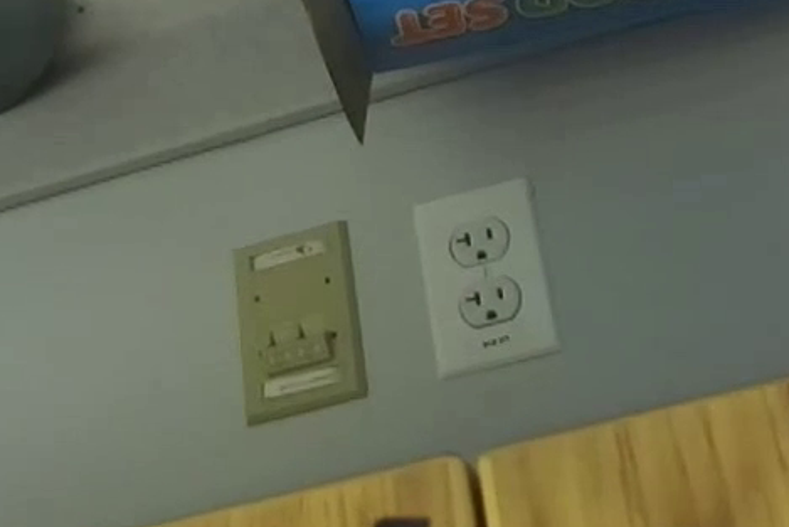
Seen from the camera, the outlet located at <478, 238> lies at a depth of 0.679 meters.
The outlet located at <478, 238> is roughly 0.066 meters across.
